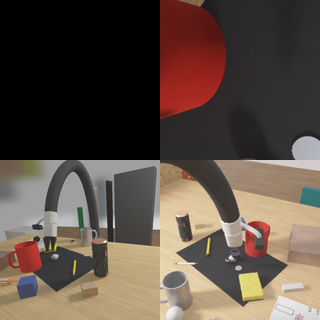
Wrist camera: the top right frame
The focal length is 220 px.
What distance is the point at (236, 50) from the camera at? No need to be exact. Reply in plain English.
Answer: Around 16 centimeters.
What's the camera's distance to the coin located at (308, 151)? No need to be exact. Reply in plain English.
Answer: Roughly 14 centimeters from the viewpoint.
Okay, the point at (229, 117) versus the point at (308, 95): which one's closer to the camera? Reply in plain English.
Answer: The point at (308, 95) is closest.
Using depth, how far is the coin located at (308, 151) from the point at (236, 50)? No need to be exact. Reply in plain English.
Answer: They're about 9 centimeters apart.
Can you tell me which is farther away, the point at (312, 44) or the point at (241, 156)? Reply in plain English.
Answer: It would be the point at (241, 156).
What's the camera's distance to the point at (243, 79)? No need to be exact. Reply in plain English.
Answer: Its depth is about 16 centimeters.
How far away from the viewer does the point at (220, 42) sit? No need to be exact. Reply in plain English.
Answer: It's 16 centimeters away.
